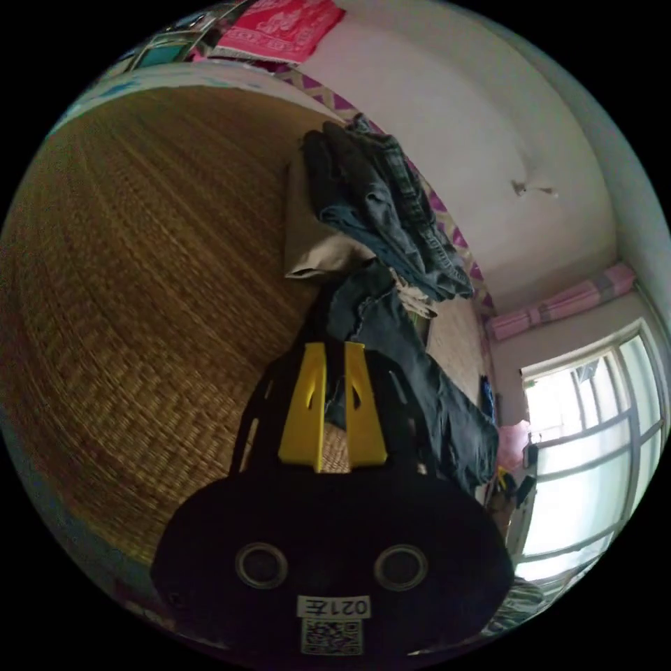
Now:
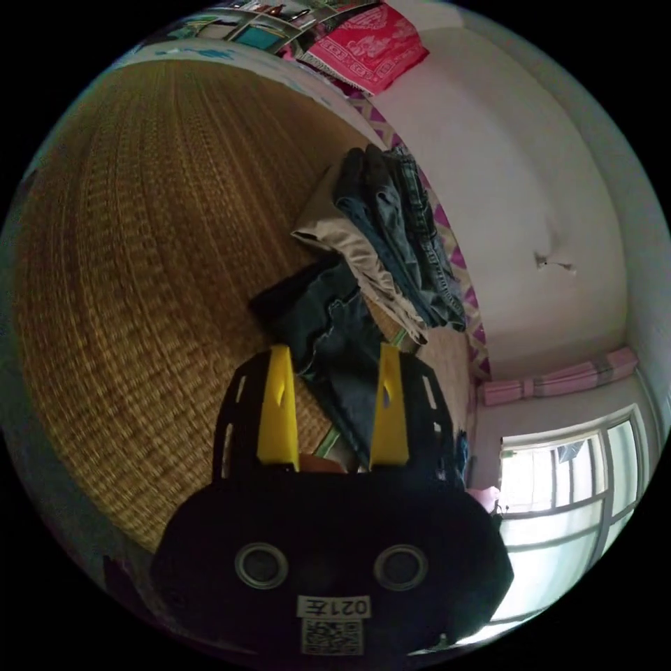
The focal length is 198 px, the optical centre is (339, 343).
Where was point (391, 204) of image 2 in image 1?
[383, 201]
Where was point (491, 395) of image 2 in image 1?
[500, 329]
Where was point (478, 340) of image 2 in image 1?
[475, 278]
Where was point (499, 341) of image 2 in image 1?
[496, 275]
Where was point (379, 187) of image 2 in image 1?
[365, 187]
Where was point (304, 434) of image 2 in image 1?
hidden
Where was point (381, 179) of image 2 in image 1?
[361, 171]
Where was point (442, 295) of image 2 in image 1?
[446, 271]
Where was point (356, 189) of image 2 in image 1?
[336, 191]
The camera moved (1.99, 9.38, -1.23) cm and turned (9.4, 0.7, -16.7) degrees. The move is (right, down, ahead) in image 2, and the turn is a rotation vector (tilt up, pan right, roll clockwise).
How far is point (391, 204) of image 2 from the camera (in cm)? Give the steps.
In image 1: (383, 201)
Lens distortion: too large to triangulate
Estimated depth ~ 26.8 cm
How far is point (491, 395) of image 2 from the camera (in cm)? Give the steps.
In image 1: (500, 329)
Lens distortion: too large to triangulate
Estimated depth ~ 188.8 cm
